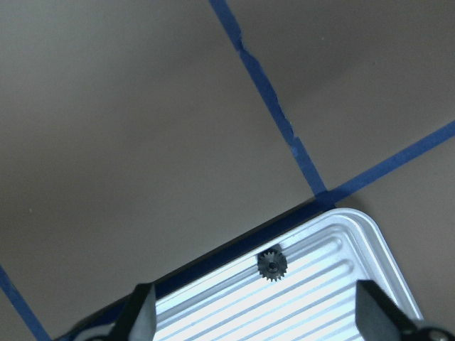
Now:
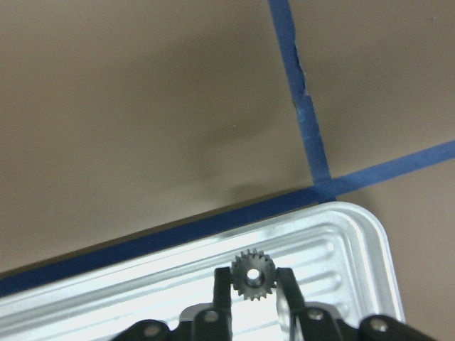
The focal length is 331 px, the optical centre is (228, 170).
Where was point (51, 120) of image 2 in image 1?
[121, 193]
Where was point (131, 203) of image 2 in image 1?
[187, 239]
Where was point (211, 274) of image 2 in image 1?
[256, 278]
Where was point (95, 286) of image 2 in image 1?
[174, 304]
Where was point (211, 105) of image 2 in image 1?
[229, 159]
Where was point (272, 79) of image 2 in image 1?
[268, 131]
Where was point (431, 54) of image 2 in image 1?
[381, 86]
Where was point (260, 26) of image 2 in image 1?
[251, 97]
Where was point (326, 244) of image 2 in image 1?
[335, 240]
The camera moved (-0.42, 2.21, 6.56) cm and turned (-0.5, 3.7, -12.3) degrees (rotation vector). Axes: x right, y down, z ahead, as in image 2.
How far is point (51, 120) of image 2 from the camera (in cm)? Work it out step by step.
Match in image 1: (121, 193)
Lens distortion: small
With the camera's turn undone = (121, 193) rotated by (0.5, -3.7, 12.3) degrees = (95, 164)
Disparity in x = 95 - 51 = 44 px
Pixels from centre = 95 - 228 = -133 px
Depth = (focal length * move right - pixels from centre * move ahead) / disparity = (331 * (-0.42) - (-133) * 6.56) / 44 = (-139.02 - (-872.48)) / 44 = 733.46 / 44 = 16.7 cm
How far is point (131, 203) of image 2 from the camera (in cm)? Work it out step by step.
Match in image 1: (187, 239)
Lens distortion: small
With the camera's turn undone = (187, 239) rotated by (0.5, -3.7, 12.3) degrees = (152, 224)
Disparity in x = 152 - 131 = 21 px
Pixels from centre = 152 - 228 = -76 px
Depth = (focal length * move right - pixels from centre * move ahead) / disparity = (331 * (-0.42) - (-76) * 6.56) / 21 = (-139.02 - (-498.56)) / 21 = 359.54 / 21 = 17.1 cm
